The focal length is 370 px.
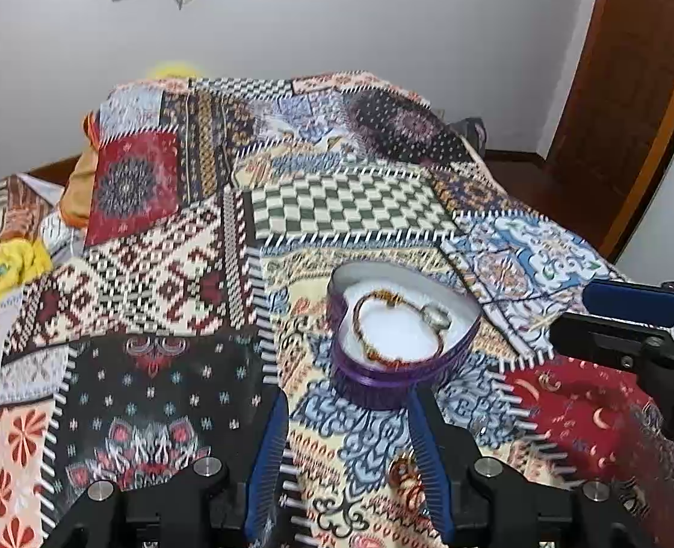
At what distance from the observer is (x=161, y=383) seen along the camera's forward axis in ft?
0.652

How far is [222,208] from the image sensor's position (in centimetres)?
34.0

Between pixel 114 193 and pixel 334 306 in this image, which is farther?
pixel 114 193

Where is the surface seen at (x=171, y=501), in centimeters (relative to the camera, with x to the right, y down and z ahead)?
(-3.5, 4.7, 6.1)

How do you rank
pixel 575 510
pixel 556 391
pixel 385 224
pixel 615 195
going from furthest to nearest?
pixel 615 195, pixel 385 224, pixel 556 391, pixel 575 510

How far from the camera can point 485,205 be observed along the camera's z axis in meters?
0.421

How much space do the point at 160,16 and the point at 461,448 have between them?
151.1 centimetres

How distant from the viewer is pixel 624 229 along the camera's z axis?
100.0cm

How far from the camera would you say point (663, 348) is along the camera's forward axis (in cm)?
8.9

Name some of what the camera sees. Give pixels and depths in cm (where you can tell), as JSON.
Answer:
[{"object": "heart-shaped box", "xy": [397, 379], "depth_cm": 18.2}, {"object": "busy patchwork quilt", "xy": [156, 289], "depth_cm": 26.6}, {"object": "brown wooden door", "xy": [643, 66]}]

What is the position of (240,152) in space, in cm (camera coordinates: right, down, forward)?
(-16.0, -20.4, 57.8)

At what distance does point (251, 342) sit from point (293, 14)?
4.619 feet

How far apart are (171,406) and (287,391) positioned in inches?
2.77

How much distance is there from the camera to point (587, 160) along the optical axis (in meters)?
1.643

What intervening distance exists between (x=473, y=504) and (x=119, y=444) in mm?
184

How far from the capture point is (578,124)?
65.17 inches

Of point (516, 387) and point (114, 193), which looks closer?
point (516, 387)

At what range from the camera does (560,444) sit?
0.162 meters
